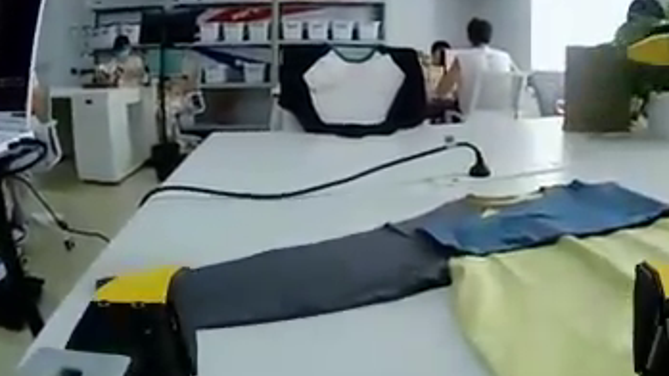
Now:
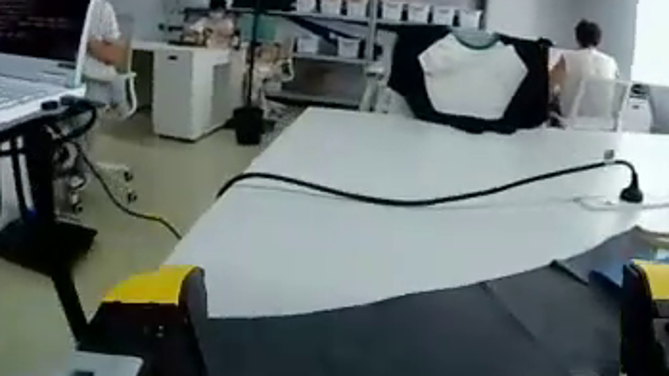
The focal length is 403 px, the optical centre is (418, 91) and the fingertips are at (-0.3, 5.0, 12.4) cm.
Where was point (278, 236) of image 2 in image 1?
[184, 227]
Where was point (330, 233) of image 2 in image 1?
[221, 223]
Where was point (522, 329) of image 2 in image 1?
[346, 268]
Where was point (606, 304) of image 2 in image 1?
[422, 249]
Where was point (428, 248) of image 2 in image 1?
[293, 224]
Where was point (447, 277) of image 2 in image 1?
[301, 239]
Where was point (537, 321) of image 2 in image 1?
[359, 262]
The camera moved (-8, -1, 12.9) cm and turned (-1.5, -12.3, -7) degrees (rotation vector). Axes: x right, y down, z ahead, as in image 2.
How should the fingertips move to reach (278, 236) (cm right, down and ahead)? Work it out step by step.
In image 1: (184, 227)
Lens distortion: too large to triangulate
Depth by eye ≈ 33.5 cm
Right of the camera ≈ -12.8 cm
Down from the camera ≈ 13.3 cm
From the fingertips = (right, down, depth) - fingertips = (-12.8, 13.3, 33.5) - (-0.3, 5.0, 12.4) = (-12.5, 8.3, 21.1) cm
Would closing now pinch that exact spot? no
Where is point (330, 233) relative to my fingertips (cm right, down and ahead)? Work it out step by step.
In image 1: (221, 223)
Lens distortion: too large to triangulate
Depth by eye ≈ 36.0 cm
Right of the camera ≈ -8.4 cm
Down from the camera ≈ 13.4 cm
From the fingertips = (right, down, depth) - fingertips = (-8.4, 13.4, 36.0) - (-0.3, 5.0, 12.4) = (-8.1, 8.4, 23.6) cm
Would closing now pinch that exact spot? no
